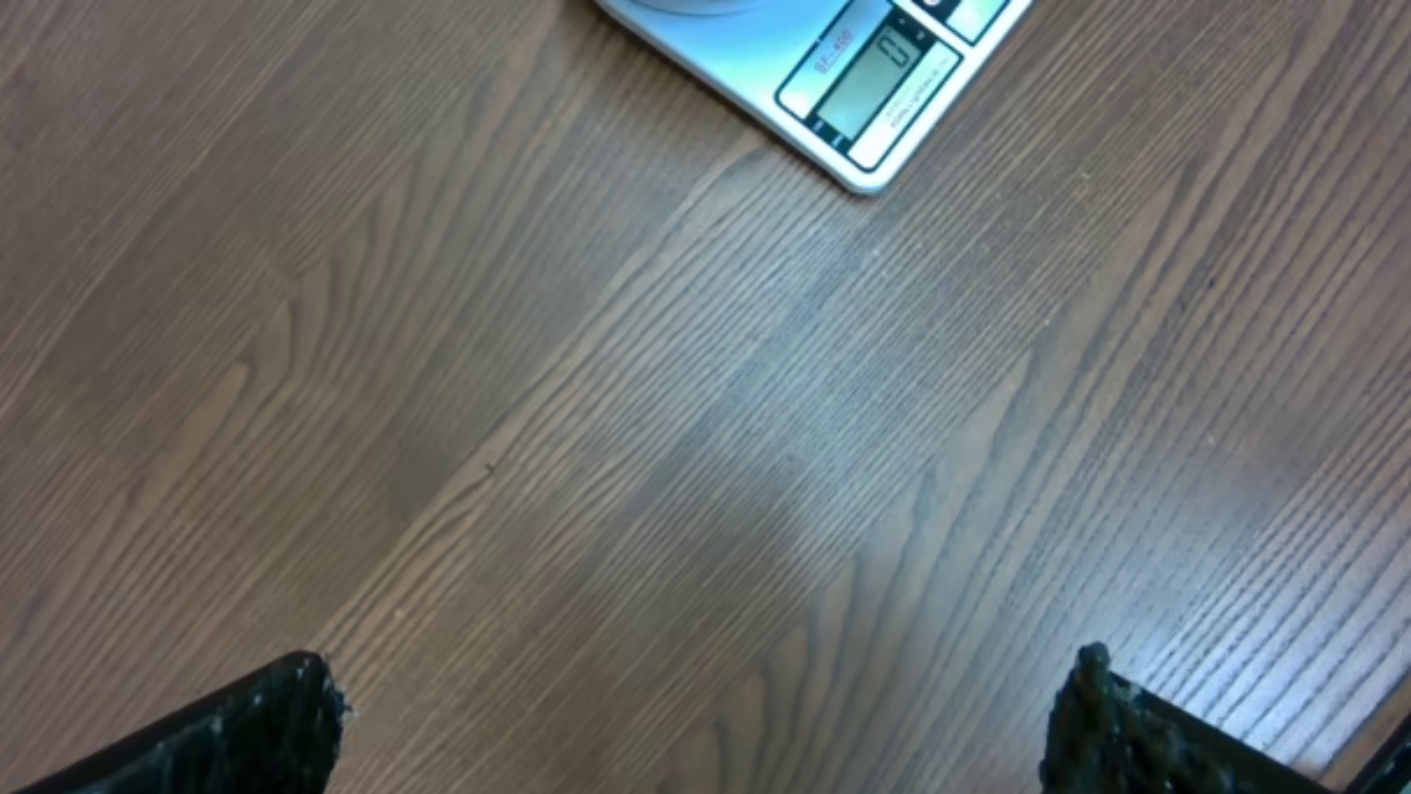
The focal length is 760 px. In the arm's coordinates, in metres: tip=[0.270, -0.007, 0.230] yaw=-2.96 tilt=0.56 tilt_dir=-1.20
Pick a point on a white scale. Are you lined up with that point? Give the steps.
White scale: pixel (848, 73)
Going straight down, the gripper lands at: (760, 545)
Error right in the picture ≈ 0.038 m
Error up in the picture ≈ 0.208 m
Picture right, in the arm's axes = (cos(yaw), sin(yaw)) = (cos(-2.96), sin(-2.96)) = (-0.984, -0.181)
Picture up, in the arm's axes = (-sin(yaw), cos(yaw)) = (0.181, -0.984)
Move = error right * picture right + error up * picture up = 0.038 * (-0.984, -0.181) + 0.208 * (0.181, -0.984) = (0.000, -0.212) m
Target = tip + move = (0.270, -0.007) + (0.000, -0.212) = (0.270, -0.219) m
Distance to move = sqrt(0.000^2 + (-0.212)^2) = 0.212 m
Lined up (within 0.02 m)? 0.212 >= 0.02, so no
